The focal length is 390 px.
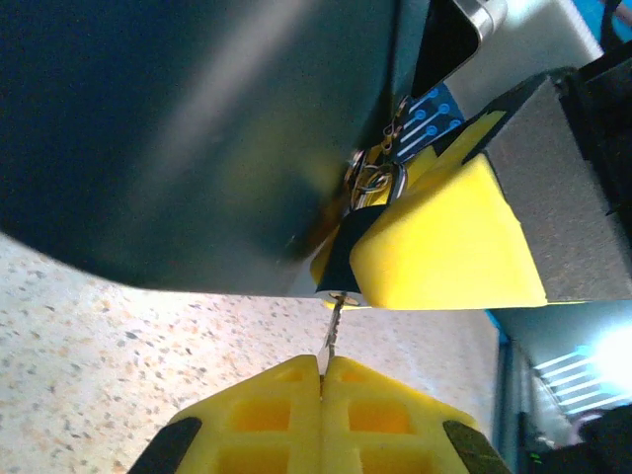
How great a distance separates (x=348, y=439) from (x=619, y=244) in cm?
8.2

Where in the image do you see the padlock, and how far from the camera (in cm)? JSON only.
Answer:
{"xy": [374, 187], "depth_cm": 11.4}

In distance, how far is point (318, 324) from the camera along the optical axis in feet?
0.928

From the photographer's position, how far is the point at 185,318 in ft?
0.651

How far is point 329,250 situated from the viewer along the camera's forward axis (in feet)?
0.374

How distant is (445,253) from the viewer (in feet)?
0.271

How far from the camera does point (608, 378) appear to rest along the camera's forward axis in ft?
2.081

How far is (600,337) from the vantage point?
0.631 m

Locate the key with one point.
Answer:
(333,331)

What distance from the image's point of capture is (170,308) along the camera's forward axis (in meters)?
0.195

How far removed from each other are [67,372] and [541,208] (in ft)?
0.552

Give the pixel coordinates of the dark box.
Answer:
(198,129)

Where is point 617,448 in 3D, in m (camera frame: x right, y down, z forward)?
(0.282, 0.198, 0.356)

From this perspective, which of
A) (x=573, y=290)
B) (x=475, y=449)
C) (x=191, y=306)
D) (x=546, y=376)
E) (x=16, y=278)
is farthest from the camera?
(x=546, y=376)

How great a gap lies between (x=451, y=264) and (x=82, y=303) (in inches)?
6.10

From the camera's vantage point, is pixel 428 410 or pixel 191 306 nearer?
pixel 428 410

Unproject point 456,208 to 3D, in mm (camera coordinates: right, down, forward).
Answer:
(30, -6, 81)

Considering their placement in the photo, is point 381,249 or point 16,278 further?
point 16,278

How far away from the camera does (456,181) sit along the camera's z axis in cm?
8.1

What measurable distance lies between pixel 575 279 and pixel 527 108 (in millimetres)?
40
